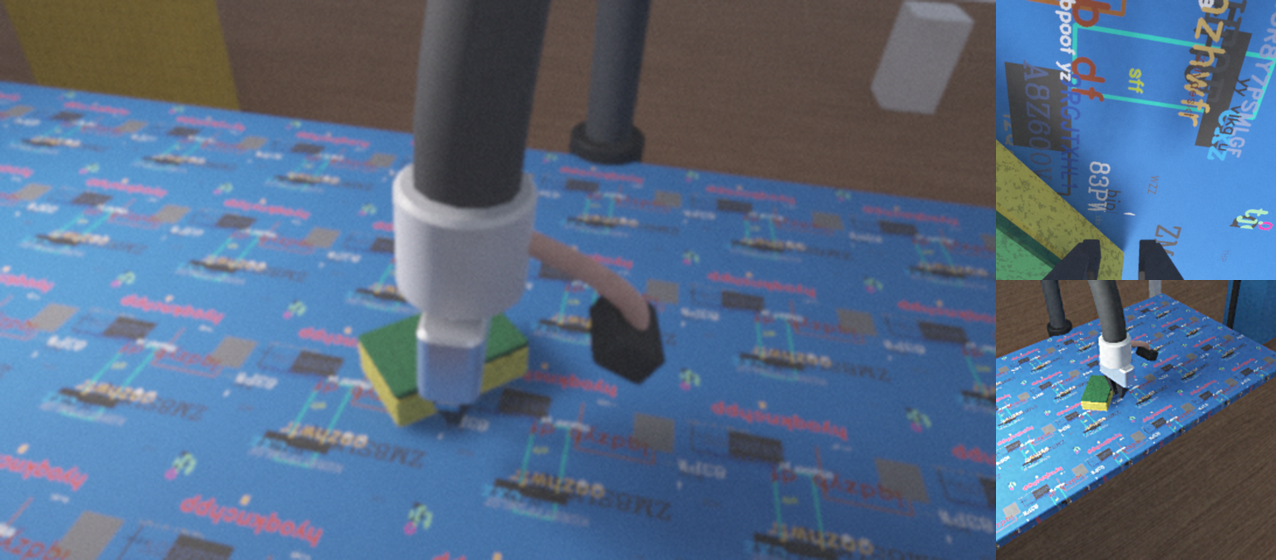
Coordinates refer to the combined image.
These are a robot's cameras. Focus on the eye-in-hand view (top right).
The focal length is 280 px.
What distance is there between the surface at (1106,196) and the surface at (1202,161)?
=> 5.1cm
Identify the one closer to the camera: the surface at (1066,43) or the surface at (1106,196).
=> the surface at (1066,43)
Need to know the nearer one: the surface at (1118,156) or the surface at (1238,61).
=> the surface at (1238,61)
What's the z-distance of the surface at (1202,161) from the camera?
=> 12.6cm
